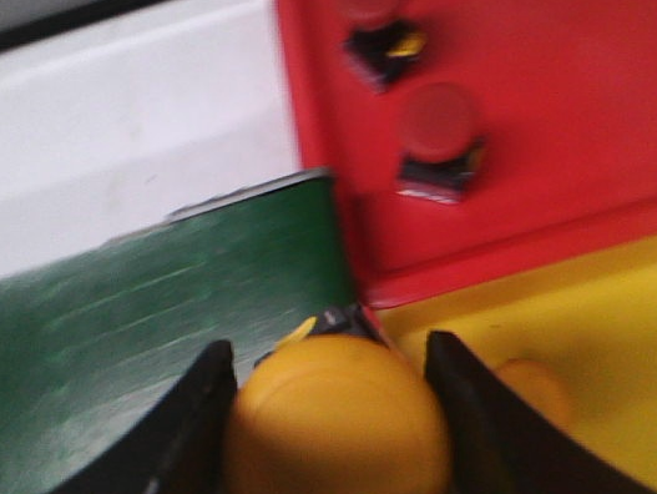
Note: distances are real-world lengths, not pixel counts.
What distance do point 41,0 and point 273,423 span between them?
0.391m

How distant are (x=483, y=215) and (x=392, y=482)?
263 millimetres

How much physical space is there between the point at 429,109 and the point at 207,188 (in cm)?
15.4

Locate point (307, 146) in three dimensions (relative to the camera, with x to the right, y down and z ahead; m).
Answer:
(-0.012, -0.055, 0.333)

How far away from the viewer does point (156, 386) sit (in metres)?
0.277

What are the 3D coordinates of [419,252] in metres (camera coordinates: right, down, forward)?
(0.050, 0.003, 0.337)

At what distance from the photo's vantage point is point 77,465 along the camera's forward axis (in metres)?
0.275

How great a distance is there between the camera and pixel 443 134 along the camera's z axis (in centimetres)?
27.2

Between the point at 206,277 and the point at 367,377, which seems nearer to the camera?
the point at 367,377

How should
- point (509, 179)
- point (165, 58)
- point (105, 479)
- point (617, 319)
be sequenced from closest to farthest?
point (105, 479) → point (617, 319) → point (509, 179) → point (165, 58)

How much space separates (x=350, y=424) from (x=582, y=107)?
0.305 meters

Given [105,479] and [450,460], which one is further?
[450,460]

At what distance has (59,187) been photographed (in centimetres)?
38.4

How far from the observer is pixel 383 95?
365 millimetres

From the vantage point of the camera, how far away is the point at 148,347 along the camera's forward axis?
0.281 metres

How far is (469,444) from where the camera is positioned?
0.281 feet

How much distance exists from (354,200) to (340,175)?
17 millimetres

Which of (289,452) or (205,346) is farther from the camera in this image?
(205,346)

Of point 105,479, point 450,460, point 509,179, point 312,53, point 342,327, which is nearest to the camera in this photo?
point 105,479

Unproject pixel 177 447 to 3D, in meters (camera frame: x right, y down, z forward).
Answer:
(-0.019, 0.025, 0.079)

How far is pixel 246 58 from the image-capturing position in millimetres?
386

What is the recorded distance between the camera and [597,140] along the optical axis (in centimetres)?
33.8

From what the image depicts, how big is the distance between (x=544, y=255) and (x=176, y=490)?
0.858 ft
